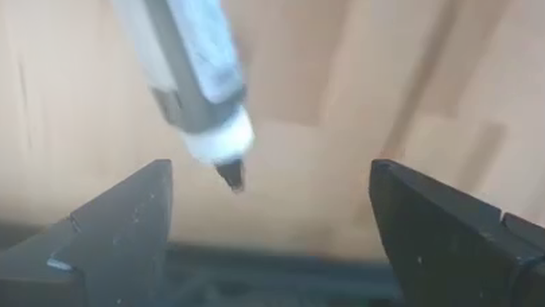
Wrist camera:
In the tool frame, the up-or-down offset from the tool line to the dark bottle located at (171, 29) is 3.1 centimeters up.
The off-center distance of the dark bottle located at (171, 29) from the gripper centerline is 3.2 centimeters left.
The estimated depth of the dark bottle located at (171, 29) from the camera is 13.9 centimeters.
